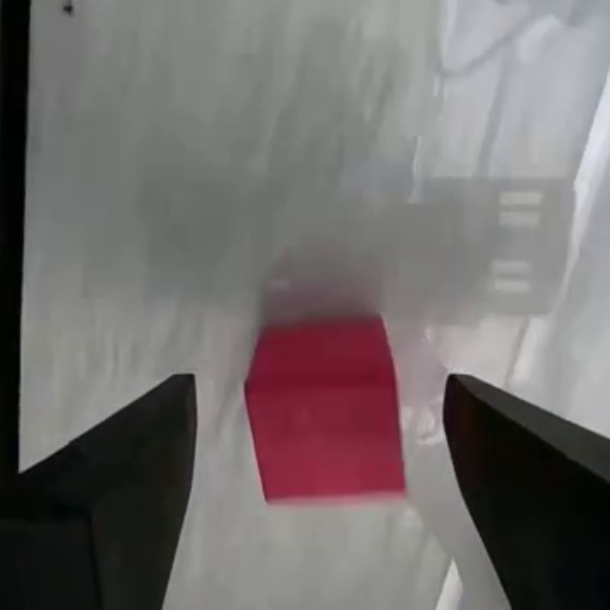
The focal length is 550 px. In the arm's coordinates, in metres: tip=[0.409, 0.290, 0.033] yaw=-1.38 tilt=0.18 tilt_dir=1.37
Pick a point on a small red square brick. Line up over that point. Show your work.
Small red square brick: pixel (322, 407)
Going straight down, the gripper lands at: (320, 398)
Gap right in the picture ~ 0.001 m
Gap up in the picture ~ -0.001 m
Picture right, in the arm's axes = (cos(yaw), sin(yaw)) = (cos(-1.38), sin(-1.38)) = (0.190, -0.982)
Picture up, in the arm's axes = (-sin(yaw), cos(yaw)) = (0.982, 0.190)
Move = gap right * picture right + gap up * picture up = 0.001 * (0.190, -0.982) + (-0.001) * (0.982, 0.190) = (-0.001, -0.001) m
New position = tip + move = (0.409, 0.290) + (-0.001, -0.001) = (0.408, 0.289) m
Length of the move = sqrt((-0.001)**2 + (-0.001)**2) = 0.001 m
Lined up to begin with (within 0.02 m)? 0.001 < 0.02, so yes
